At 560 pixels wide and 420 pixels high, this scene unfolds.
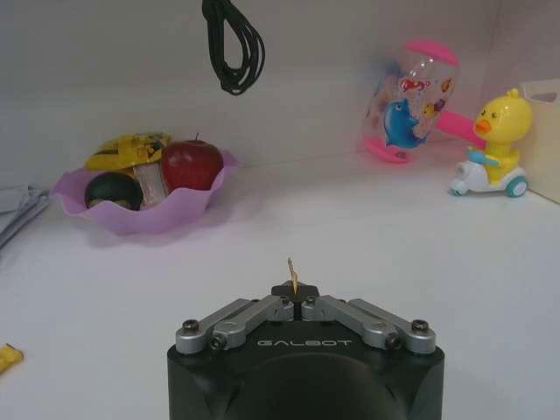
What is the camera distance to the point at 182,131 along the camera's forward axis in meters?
0.521

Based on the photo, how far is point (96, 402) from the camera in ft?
0.718

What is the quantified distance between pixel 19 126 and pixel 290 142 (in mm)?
392

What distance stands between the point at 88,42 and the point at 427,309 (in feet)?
1.658

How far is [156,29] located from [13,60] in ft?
0.608

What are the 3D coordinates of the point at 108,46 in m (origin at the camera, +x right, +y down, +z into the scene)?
(-0.222, -0.222, 0.452)

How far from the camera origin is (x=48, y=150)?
1.620ft

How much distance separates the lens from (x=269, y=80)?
515 millimetres

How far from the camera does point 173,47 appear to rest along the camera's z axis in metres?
0.468

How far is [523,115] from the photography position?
0.399 m

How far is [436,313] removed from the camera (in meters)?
0.269

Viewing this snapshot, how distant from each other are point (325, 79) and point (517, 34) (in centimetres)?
30.5

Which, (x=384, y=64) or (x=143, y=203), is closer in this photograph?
(x=143, y=203)

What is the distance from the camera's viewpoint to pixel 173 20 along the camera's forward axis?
1.477ft

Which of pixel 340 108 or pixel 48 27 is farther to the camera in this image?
pixel 340 108

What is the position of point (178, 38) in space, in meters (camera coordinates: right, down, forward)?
(-0.132, -0.239, 0.464)

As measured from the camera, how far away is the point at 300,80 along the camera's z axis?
0.526 meters

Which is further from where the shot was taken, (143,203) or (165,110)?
(165,110)

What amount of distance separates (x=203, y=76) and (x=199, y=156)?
153mm

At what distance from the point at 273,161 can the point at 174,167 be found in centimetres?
20.5

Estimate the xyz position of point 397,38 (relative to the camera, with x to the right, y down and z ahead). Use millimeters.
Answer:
(189, -271, 525)
